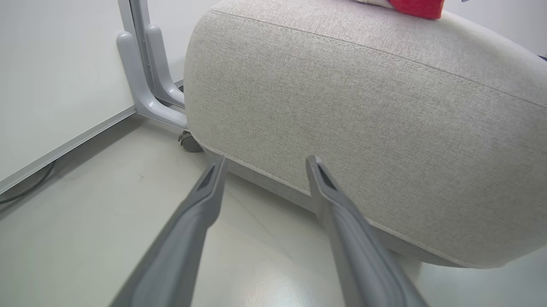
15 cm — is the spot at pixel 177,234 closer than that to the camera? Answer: Yes
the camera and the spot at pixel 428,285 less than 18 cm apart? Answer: No
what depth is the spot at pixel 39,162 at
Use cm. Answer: Approximately 35.3 cm
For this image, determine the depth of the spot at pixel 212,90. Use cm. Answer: Approximately 30.3 cm
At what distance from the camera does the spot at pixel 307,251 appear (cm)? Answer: Approximately 38.2 cm
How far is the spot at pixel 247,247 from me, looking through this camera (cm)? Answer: Approximately 37.3 cm
